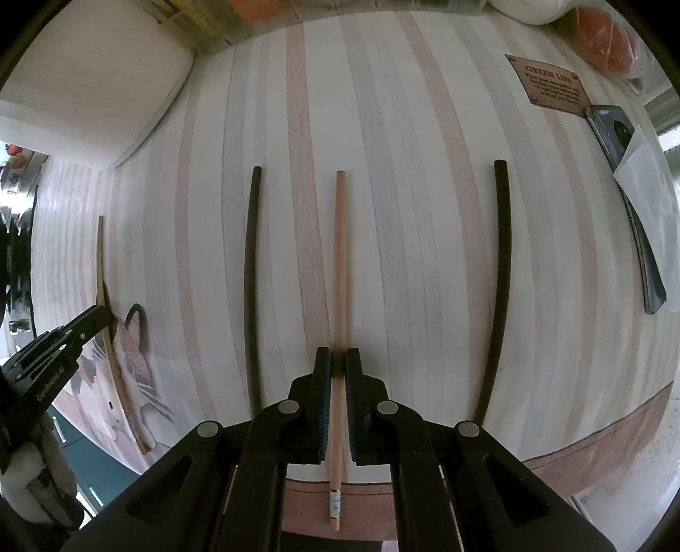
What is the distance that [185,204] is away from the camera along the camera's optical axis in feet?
0.399

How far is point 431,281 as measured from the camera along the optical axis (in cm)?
10.0

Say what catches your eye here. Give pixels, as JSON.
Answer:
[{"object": "leather tag", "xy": [552, 85]}, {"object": "phone", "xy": [607, 129]}]

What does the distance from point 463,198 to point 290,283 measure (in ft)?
0.267

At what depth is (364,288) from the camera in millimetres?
105

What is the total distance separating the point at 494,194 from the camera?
9.2 centimetres

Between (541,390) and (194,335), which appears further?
(194,335)

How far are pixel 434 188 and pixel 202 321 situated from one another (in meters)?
0.128

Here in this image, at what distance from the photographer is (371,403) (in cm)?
8.3

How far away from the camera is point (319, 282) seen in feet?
0.358

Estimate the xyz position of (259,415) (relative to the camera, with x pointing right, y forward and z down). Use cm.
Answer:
(-2.5, 7.1, 3.9)

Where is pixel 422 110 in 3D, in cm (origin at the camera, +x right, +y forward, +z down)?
(3.8, 9.4, -8.2)

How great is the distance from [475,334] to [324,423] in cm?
7.0

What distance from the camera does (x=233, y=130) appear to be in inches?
4.47

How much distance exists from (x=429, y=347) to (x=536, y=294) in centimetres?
5.4

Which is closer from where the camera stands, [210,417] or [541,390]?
[541,390]

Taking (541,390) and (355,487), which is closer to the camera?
(541,390)

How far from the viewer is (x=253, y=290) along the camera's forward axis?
0.115 meters
